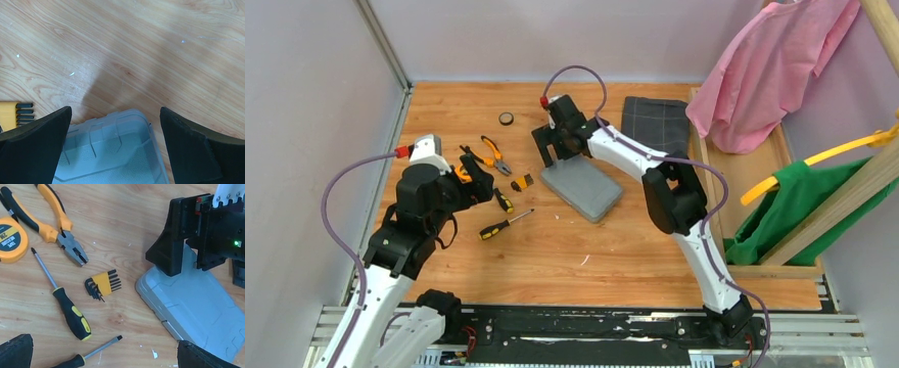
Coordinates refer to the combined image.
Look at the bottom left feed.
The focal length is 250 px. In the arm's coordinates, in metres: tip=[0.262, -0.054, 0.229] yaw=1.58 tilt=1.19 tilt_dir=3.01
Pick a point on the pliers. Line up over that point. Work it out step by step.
Pliers: at (64, 223)
Where the gripper would land: (53, 364)
Gap right in the image ≈ -0.003 m
Gap up in the image ≈ 0.210 m
Image right, in the arm's axes = (cos(yaw), sin(yaw)) = (cos(1.58), sin(1.58)) = (-0.009, 1.000)
Image up, in the arm's axes = (-sin(yaw), cos(yaw)) = (-1.000, -0.009)
Move = gap right * image right + gap up * image up = -0.003 * (-0.009, 1.000) + 0.210 * (-1.000, -0.009) = (-0.210, -0.005) m
Target = tip + move = (0.262, -0.054) + (-0.210, -0.005) = (0.052, -0.059) m
Length of the move = sqrt((-0.210)^2 + (-0.005)^2) = 0.210 m
Lined up before moving (within 0.02 m)? 0.210 >= 0.02, so no
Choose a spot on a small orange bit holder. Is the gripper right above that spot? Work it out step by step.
Small orange bit holder: at (102, 283)
Where the gripper would land: (53, 364)
Gap right in the image ≈ 0.066 m
Gap up in the image ≈ 0.129 m
Image right, in the arm's axes = (cos(yaw), sin(yaw)) = (cos(1.58), sin(1.58)) = (-0.009, 1.000)
Image up, in the arm's axes = (-sin(yaw), cos(yaw)) = (-1.000, -0.009)
Move = gap right * image right + gap up * image up = 0.066 * (-0.009, 1.000) + 0.129 * (-1.000, -0.009) = (-0.130, 0.065) m
Target = tip + move = (0.262, -0.054) + (-0.130, 0.065) = (0.132, 0.011) m
Length of the move = sqrt((-0.130)^2 + 0.065^2) = 0.145 m
Lined up (within 0.02 m)? 0.145 >= 0.02, so no
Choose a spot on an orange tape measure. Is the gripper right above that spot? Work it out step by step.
Orange tape measure: at (2, 238)
Where the gripper would land: (53, 364)
Gap right in the image ≈ -0.086 m
Gap up in the image ≈ 0.164 m
Image right, in the arm's axes = (cos(yaw), sin(yaw)) = (cos(1.58), sin(1.58)) = (-0.009, 1.000)
Image up, in the arm's axes = (-sin(yaw), cos(yaw)) = (-1.000, -0.009)
Move = gap right * image right + gap up * image up = -0.086 * (-0.009, 1.000) + 0.164 * (-1.000, -0.009) = (-0.163, -0.087) m
Target = tip + move = (0.262, -0.054) + (-0.163, -0.087) = (0.099, -0.141) m
Length of the move = sqrt((-0.163)^2 + (-0.087)^2) = 0.185 m
Lined up (within 0.02 m)? 0.185 >= 0.02, so no
